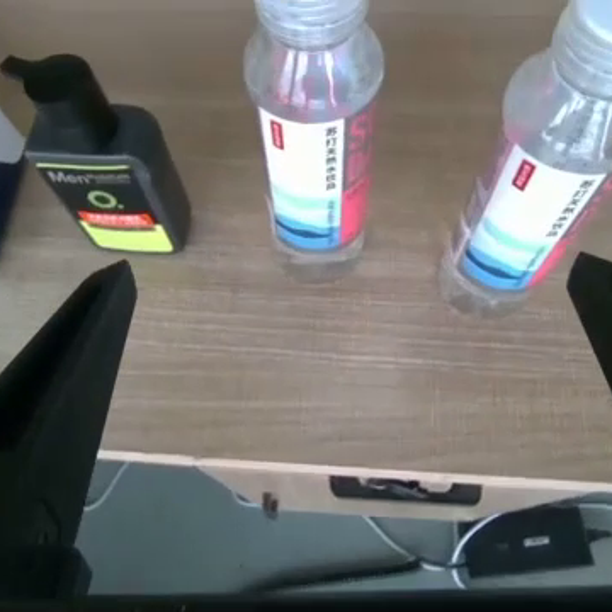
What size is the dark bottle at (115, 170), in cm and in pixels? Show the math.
Physical span ≈ 13.6 cm
Endpoints: (31, 61), (178, 251)
Apparent span = √((178 - 31)² + (251 - 61)²) = 240 px
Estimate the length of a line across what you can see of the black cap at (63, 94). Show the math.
Physical span ≈ 3.1 cm
Endpoints: (40, 115), (90, 72)
Apparent span = √((90 - 40)² + (115 - 72)²) = 66 px
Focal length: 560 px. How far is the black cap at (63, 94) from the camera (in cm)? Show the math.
Depth = focal length × physical span / apparent span = 560 × 3.1 / 66 = 26.3 cm
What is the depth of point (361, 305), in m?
0.35
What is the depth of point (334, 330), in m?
0.35
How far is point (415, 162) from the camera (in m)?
0.40
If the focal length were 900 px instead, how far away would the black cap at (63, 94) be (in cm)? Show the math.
Depth = focal length × physical span / apparent span = 900 × 3.1 / 66 = 42.3 cm
